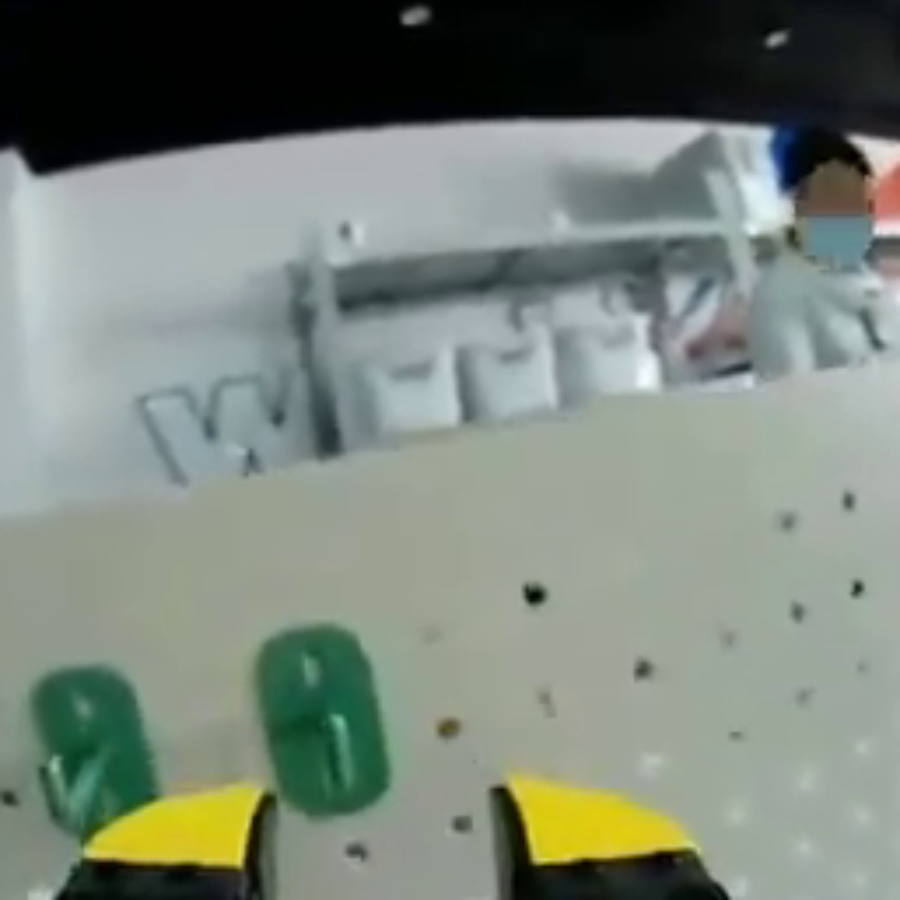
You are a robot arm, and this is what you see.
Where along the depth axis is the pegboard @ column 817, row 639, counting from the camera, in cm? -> 17.7 centimetres
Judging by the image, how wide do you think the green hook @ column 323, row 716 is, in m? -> 0.026 metres
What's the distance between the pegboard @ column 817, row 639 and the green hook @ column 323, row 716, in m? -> 0.138 metres
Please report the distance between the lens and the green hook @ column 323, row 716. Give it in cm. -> 15.5 centimetres
